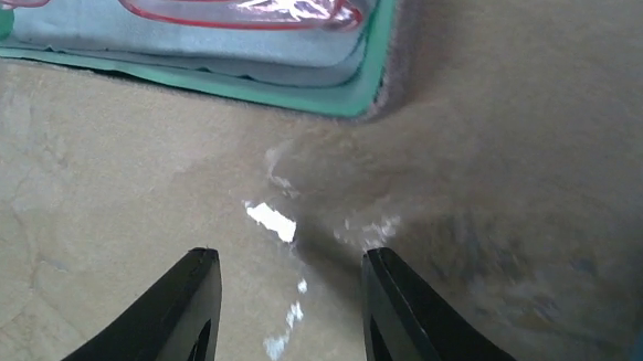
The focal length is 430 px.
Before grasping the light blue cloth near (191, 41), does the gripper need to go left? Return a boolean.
true
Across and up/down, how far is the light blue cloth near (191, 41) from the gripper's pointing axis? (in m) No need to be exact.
left: 0.03 m, up: 0.04 m
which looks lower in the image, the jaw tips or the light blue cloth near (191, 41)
the jaw tips
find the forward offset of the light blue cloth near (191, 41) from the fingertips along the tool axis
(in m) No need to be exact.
0.04 m
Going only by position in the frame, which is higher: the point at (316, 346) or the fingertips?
the fingertips
